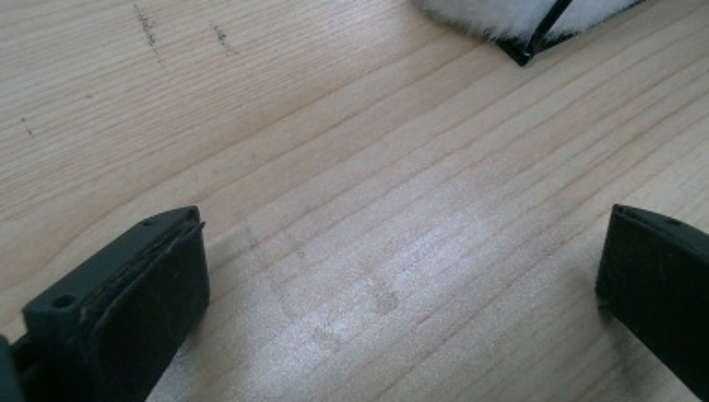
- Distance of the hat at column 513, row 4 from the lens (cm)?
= 11.9
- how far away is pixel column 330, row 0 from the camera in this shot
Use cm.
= 14.4
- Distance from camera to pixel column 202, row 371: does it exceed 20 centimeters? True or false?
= False
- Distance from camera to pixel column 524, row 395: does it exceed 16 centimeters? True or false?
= False
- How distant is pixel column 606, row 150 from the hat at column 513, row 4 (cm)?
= 5.1
